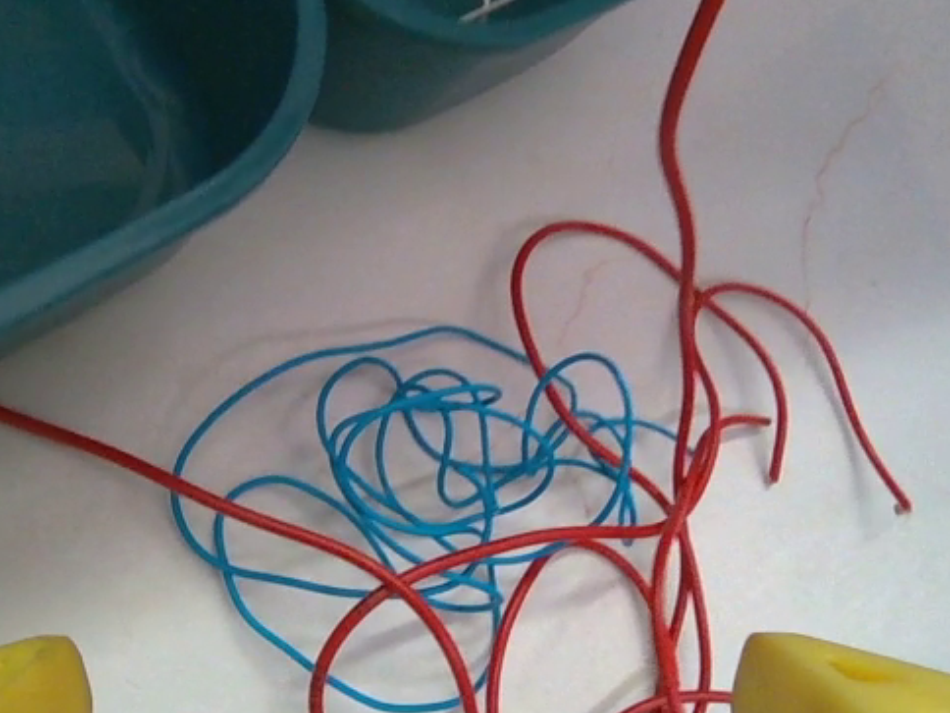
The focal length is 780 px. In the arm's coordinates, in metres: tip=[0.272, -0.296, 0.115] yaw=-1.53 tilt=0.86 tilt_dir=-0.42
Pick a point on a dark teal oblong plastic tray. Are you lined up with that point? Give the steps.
Dark teal oblong plastic tray: pixel (14, 103)
Spot straight below the gripper: (218, 655)
Error right in the image ≈ -0.058 m
Error up in the image ≈ 0.123 m
Image right, in the arm's axes = (cos(yaw), sin(yaw)) = (cos(-1.53), sin(-1.53)) = (0.041, -0.999)
Image up, in the arm's axes = (-sin(yaw), cos(yaw)) = (0.999, 0.041)
Move = error right × image right + error up × image up = -0.058 × (0.041, -0.999) + 0.123 × (0.999, 0.041) = (0.120, 0.063) m
New position = tip + move = (0.272, -0.296) + (0.120, 0.063) = (0.392, -0.233) m
Length of the move = √(0.120² + 0.063²) = 0.136 m
Lined up (within 0.02 m)? 0.136 ≥ 0.02, so no
